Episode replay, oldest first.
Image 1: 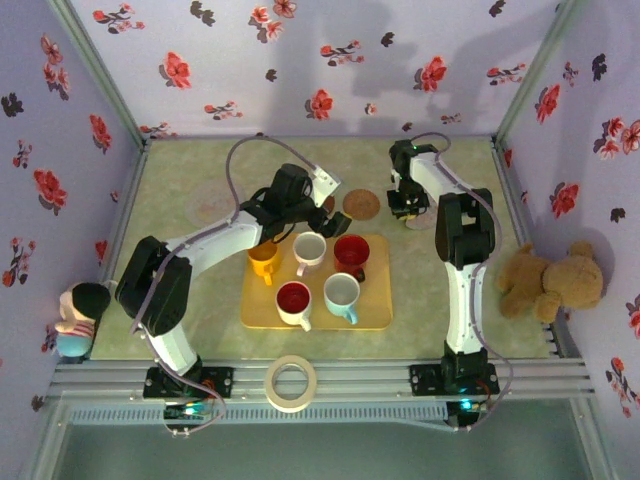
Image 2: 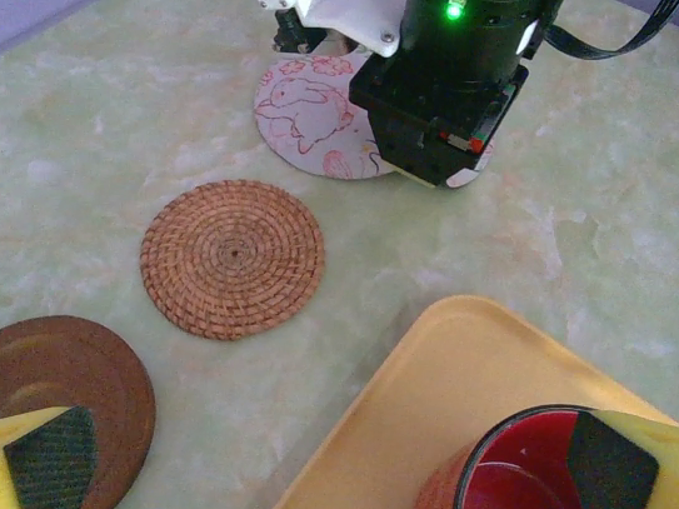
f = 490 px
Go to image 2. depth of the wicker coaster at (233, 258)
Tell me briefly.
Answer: 28.7 cm from the camera.
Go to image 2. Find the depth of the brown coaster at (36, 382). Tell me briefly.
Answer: Maybe 23.8 cm.
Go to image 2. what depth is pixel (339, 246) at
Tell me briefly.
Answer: 30.2 cm, roughly.
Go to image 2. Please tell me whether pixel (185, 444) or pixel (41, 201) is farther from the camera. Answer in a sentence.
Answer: I think pixel (41, 201).
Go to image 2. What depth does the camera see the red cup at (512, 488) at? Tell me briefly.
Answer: Roughly 23.1 cm.
